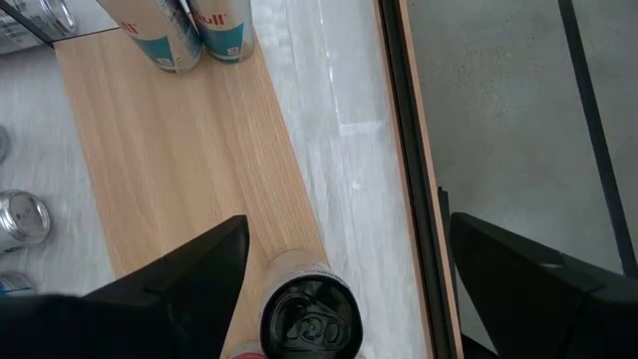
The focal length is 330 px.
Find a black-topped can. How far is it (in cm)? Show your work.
Position in the image: (311, 327)
Endpoints: (262, 304), (357, 304)
Apparent span = 357 - 262 = 95 px
True span: about 4.8 cm
Depth = focal length * true span / apparent span = 330 * 4.8 / 95 = 16.7 cm
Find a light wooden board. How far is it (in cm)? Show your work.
Position in the image: (189, 155)
Endpoints: (99, 209), (292, 153)
Apparent span = sqrt((292 - 99)^2 + (209 - 153)^2) = 201 px
True span: about 19.2 cm
Depth = focal length * true span / apparent span = 330 * 19.2 / 201 = 31.5 cm
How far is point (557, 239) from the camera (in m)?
1.317
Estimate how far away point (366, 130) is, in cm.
39.3
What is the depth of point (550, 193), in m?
1.336
